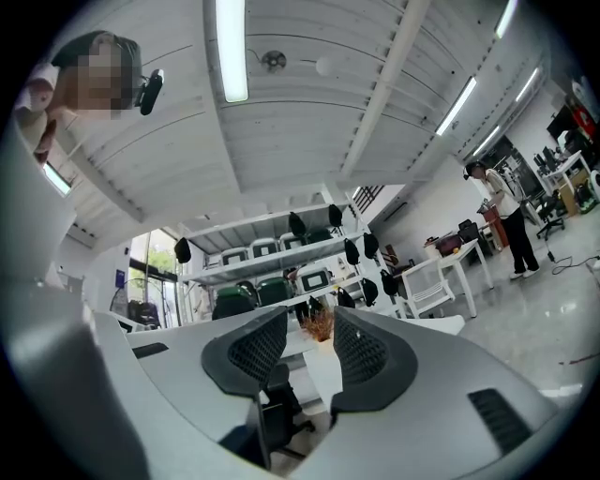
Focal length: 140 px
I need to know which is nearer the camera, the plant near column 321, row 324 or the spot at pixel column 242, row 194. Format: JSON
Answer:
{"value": "plant near column 321, row 324"}
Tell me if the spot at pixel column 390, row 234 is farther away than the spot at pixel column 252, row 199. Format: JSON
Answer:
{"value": true}
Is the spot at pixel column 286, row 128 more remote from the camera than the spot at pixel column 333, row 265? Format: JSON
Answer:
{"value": false}
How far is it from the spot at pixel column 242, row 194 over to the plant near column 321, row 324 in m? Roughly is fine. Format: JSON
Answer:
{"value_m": 2.1}
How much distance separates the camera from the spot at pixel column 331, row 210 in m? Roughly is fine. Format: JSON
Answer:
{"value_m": 1.5}
